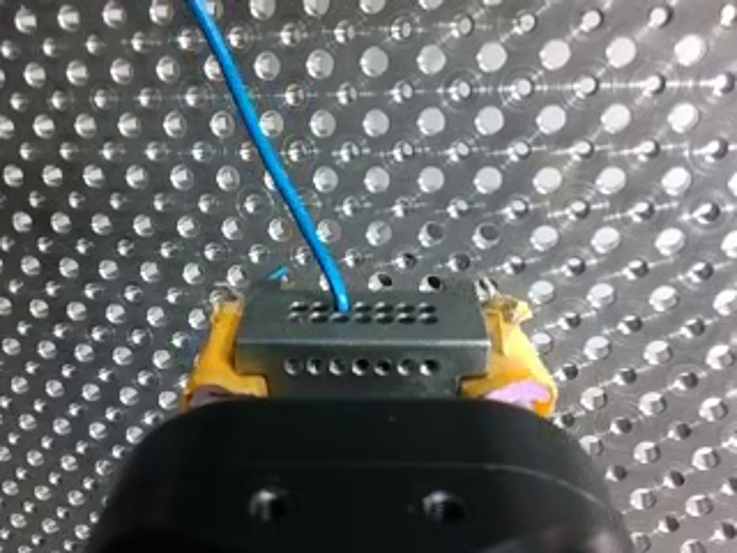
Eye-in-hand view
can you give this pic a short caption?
gripper holding a grey connector with a blue wire
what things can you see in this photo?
there's a blue wire, a grey block with rows of holes, a black gripper with yellow-orange fingertips, and a dotted metallic surface.
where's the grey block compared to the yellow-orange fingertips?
between them
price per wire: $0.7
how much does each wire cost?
$0.7
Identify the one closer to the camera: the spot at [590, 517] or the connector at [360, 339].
spot at [590, 517]
